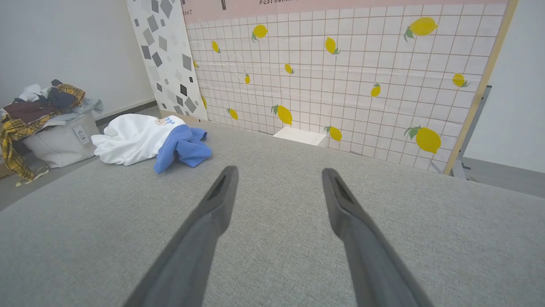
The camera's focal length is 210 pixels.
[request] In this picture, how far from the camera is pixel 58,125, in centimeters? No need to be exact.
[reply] 108 centimeters
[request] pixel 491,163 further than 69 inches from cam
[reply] No
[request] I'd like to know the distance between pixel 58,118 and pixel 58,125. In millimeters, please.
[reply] 41 millimeters
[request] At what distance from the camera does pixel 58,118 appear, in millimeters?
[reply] 1079 millimeters
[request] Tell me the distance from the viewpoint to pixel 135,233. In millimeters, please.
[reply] 269 millimeters
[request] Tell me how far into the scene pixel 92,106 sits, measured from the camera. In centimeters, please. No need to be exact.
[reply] 122 centimeters
